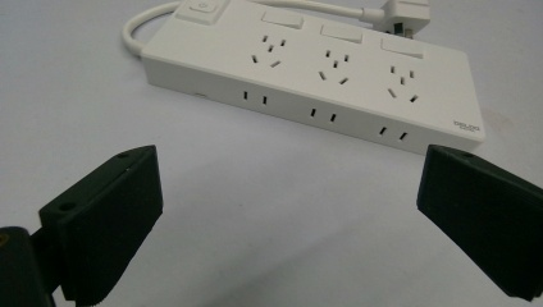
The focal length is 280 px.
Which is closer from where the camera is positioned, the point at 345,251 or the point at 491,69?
the point at 345,251

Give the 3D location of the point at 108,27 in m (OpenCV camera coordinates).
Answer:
(-0.129, -0.100, 0.219)

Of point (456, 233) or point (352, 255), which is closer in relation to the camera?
point (456, 233)

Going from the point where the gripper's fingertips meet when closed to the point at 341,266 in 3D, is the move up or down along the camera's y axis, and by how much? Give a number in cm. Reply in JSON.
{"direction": "down", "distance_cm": 4.9}

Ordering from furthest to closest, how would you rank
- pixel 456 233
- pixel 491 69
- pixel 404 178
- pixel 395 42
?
pixel 491 69 > pixel 395 42 > pixel 404 178 > pixel 456 233

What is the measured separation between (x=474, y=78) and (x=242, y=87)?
0.191 metres

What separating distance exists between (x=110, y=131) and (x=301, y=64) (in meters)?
0.125

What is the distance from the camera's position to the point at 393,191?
16.0cm

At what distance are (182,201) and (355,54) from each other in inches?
5.74

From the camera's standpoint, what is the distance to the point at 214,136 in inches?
6.74

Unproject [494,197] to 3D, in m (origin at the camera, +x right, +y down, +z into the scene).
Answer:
(0.058, 0.012, 0.071)

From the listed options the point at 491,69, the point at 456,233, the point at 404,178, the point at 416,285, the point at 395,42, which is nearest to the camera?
the point at 456,233

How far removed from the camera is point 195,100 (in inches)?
7.30

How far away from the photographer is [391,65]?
185 mm

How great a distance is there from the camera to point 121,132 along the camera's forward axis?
0.167m

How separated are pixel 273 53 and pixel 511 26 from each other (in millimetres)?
262

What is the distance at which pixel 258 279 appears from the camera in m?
0.129

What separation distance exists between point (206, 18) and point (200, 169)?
0.359ft

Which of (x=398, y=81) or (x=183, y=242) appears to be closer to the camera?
(x=183, y=242)

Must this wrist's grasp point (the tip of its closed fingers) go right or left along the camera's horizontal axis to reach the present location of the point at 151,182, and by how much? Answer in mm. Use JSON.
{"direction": "left", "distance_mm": 47}

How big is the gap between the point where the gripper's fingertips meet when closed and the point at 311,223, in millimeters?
46

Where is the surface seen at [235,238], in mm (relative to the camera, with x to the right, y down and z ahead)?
(-18, 43, 138)

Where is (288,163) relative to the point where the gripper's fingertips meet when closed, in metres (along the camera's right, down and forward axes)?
(0.000, -0.001, 0.052)

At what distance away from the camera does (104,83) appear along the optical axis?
0.187 metres

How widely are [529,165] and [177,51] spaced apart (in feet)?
0.782

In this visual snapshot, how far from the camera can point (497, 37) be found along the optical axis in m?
0.259

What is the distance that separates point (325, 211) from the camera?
15.0 cm
